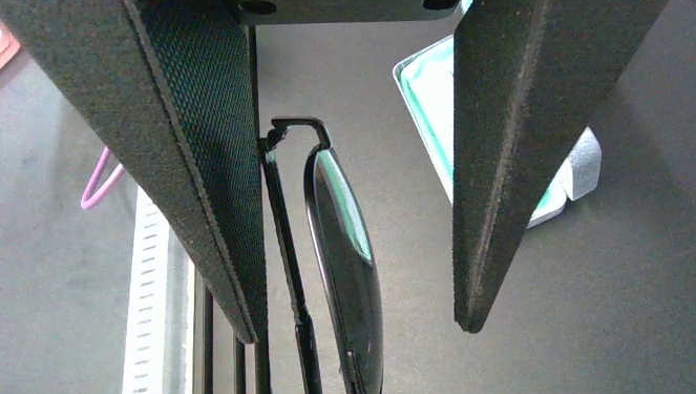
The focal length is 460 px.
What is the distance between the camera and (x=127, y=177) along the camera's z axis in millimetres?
468

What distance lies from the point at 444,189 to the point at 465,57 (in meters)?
0.242

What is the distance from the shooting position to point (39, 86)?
1.967 feet

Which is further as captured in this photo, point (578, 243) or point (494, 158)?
point (578, 243)

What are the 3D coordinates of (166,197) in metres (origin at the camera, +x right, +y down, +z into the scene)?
(-0.026, 0.000, 0.068)

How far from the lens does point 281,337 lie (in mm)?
337

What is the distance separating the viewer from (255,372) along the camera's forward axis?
0.336 m

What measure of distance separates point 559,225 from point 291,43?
0.969ft

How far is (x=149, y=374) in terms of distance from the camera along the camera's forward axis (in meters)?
0.372

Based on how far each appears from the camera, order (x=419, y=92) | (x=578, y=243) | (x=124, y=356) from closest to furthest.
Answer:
(x=578, y=243), (x=419, y=92), (x=124, y=356)

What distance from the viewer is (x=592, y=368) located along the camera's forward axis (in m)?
0.247

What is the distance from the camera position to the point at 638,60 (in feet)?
0.970

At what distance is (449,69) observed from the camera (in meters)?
0.347

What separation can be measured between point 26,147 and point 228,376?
0.408m

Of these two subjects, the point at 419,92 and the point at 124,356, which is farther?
the point at 124,356

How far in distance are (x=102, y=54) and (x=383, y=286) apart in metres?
0.281

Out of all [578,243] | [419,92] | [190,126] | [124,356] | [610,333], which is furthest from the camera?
[124,356]

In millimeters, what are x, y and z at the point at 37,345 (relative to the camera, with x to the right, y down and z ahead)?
(-288, 138, 438)

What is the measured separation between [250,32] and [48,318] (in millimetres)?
336

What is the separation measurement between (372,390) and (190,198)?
5.9 cm

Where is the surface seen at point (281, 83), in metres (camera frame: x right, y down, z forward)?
(-0.060, -0.104, 0.426)

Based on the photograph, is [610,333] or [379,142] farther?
[379,142]

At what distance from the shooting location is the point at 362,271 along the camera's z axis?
10.6cm
